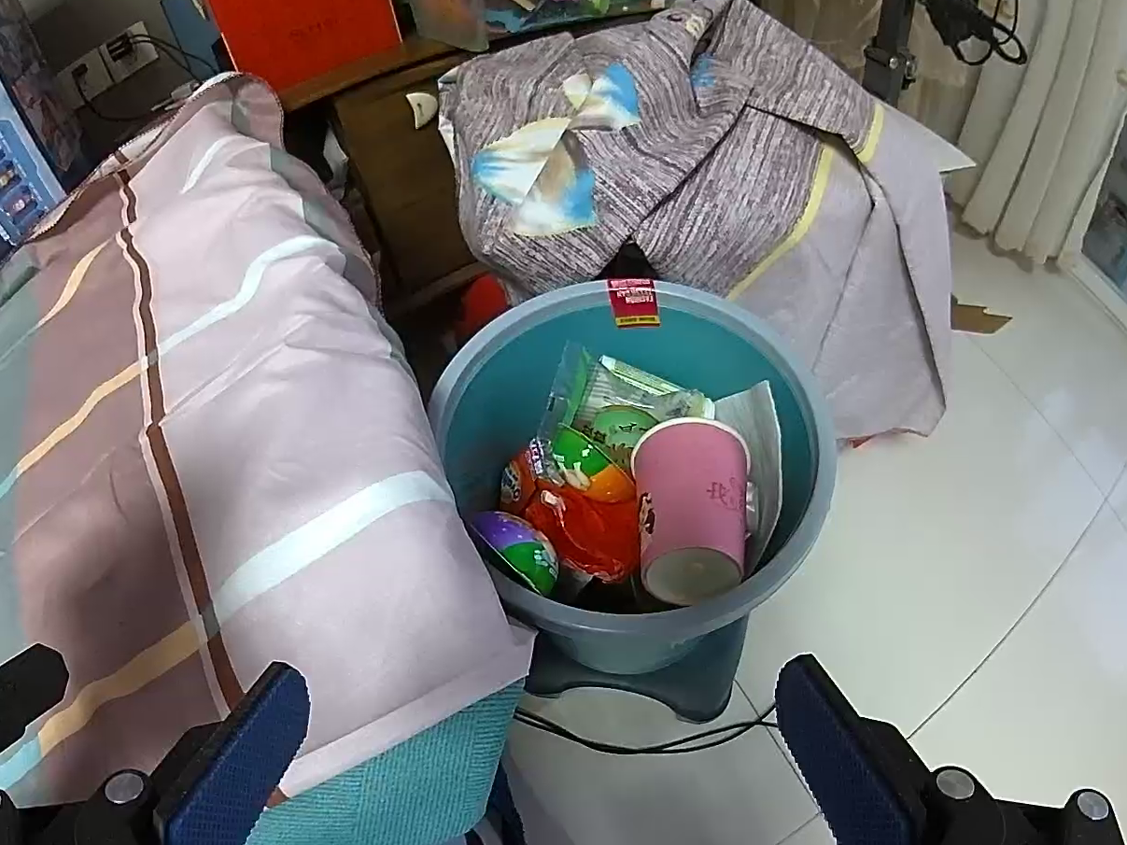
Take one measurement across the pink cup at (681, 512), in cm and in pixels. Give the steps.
Real size ~ 5.5 cm
Edge pixels: (640, 512), (745, 512)
Size in the image = 745 - 640 = 105 px
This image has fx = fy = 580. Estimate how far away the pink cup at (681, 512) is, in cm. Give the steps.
Depth = focal length * real size / size in the image = 580 * 5.5 / 105 = 30.4 cm
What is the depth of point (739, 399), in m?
0.367
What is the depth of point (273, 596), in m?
0.210
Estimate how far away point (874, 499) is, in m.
0.730
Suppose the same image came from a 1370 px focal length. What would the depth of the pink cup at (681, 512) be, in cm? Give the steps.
Depth = focal length * real size / size in the image = 1370 * 5.5 / 105 = 71.8 cm
